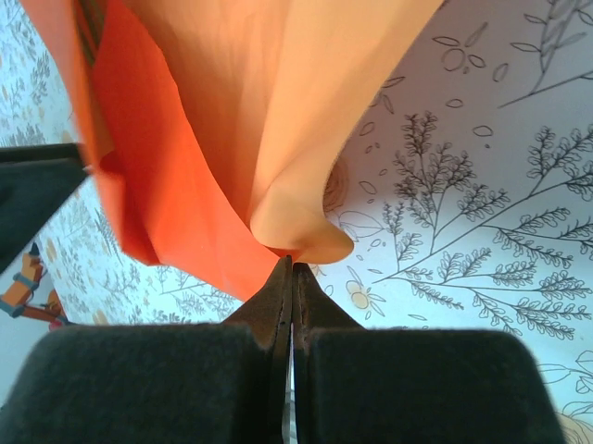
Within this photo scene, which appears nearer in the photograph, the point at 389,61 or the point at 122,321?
the point at 389,61

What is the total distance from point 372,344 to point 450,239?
138 millimetres

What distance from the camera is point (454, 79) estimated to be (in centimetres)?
13.8

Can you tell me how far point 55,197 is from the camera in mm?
195

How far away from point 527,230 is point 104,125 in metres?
0.234

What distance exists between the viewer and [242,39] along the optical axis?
0.636 feet

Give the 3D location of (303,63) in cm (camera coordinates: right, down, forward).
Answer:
(0.2, -6.0, 13.8)

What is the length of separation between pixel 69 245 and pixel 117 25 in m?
0.442

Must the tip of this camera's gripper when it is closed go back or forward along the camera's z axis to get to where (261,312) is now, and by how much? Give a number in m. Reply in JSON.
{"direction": "back", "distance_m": 0.060}

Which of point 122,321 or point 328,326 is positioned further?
point 122,321

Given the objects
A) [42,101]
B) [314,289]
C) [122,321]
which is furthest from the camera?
[122,321]

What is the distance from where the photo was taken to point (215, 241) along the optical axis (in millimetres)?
223

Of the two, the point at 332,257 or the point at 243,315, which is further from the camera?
the point at 332,257

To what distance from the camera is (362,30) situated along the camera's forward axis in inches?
5.10

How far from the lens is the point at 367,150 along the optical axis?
171 mm

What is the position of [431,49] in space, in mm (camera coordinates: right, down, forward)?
(51, -66, 140)

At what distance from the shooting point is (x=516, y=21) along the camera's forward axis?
0.395 feet

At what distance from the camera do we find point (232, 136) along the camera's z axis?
0.691 ft

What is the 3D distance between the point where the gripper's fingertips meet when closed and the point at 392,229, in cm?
5.6

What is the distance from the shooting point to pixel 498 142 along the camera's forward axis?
0.135 m

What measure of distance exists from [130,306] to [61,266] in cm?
26.0

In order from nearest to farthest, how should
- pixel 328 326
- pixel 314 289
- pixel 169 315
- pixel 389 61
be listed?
pixel 328 326 < pixel 314 289 < pixel 389 61 < pixel 169 315

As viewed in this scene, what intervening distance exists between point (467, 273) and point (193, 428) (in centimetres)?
15.3

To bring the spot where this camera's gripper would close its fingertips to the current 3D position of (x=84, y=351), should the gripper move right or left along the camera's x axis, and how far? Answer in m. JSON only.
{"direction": "left", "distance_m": 0.017}

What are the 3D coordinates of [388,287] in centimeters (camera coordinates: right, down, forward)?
(4.6, 3.4, 18.7)

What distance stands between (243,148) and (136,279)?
27.5cm

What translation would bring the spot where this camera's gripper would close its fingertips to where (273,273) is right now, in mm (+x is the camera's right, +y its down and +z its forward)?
(-7, -1, -26)
